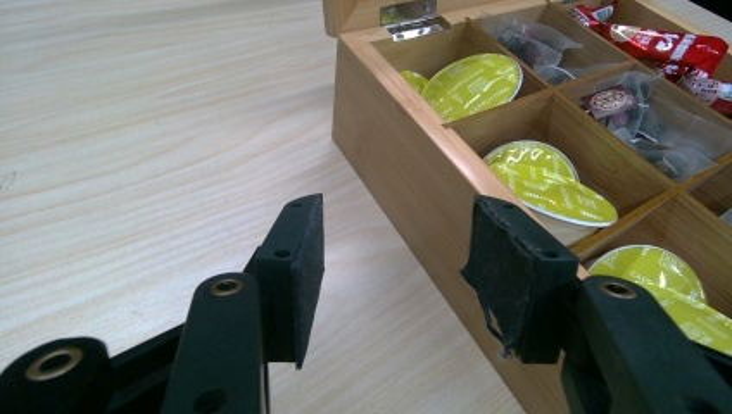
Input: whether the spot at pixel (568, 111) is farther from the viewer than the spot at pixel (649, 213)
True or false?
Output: true
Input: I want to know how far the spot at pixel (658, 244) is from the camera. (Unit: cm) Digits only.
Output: 16
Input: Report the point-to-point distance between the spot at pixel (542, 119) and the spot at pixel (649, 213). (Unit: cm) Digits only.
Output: 7
